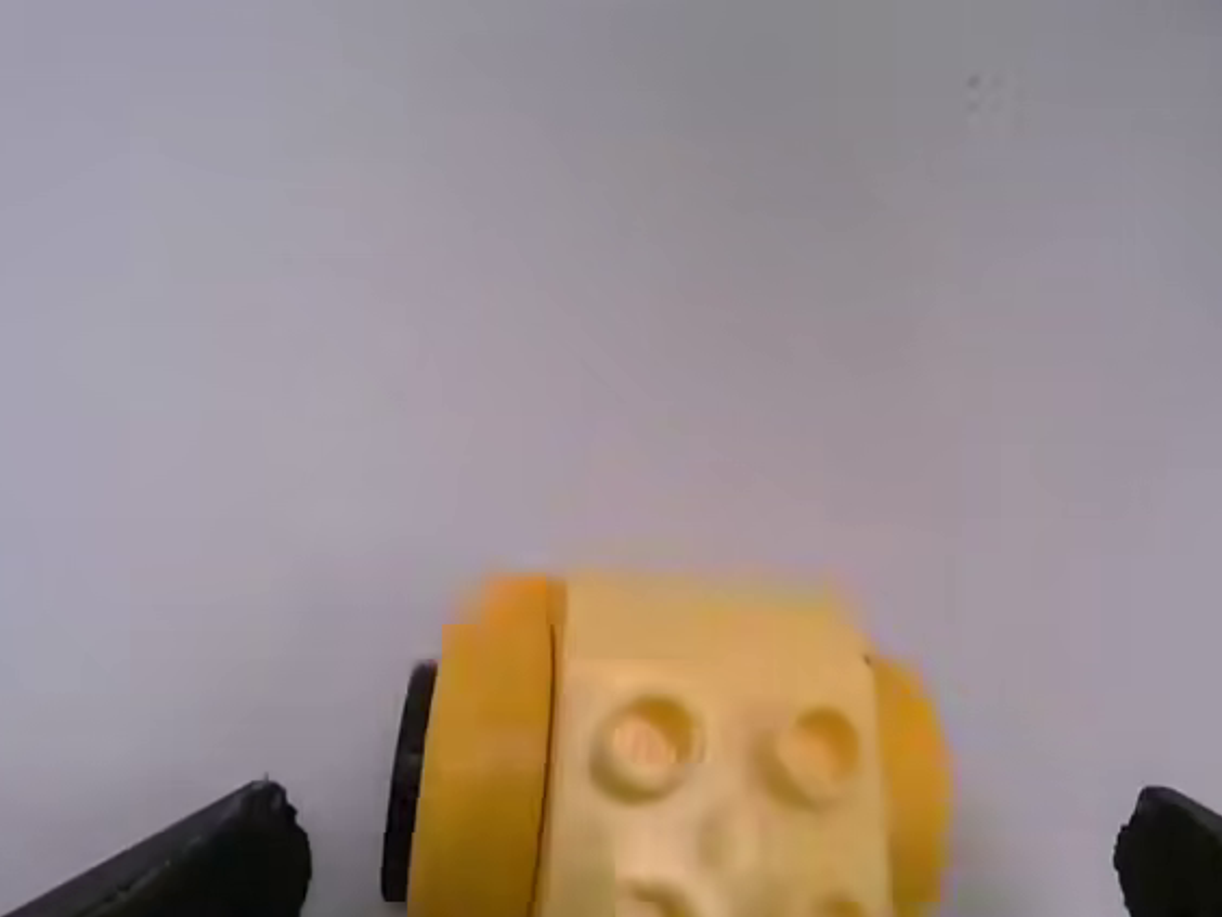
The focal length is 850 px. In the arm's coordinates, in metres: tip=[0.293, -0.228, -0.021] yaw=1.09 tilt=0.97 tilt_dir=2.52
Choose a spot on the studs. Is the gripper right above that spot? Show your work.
Studs: at (648, 744)
Spot straight below the gripper: (707, 835)
Error right in the picture ≈ -0.009 m
Error up in the picture ≈ 0.005 m
Picture right, in the arm's axes = (cos(yaw), sin(yaw)) = (cos(1.09), sin(1.09)) = (0.462, 0.887)
Picture up, in the arm's axes = (-sin(yaw), cos(yaw)) = (-0.887, 0.462)
Move = error right × picture right + error up × picture up = -0.009 × (0.462, 0.887) + 0.005 × (-0.887, 0.462) = (-0.009, -0.006) m
Target = tip + move = (0.293, -0.228) + (-0.009, -0.006) = (0.284, -0.234) m
Length of the move = √((-0.009)² + (-0.006)²) = 0.011 m
Lined up (within 0.02 m)? 0.011 < 0.02, so yes
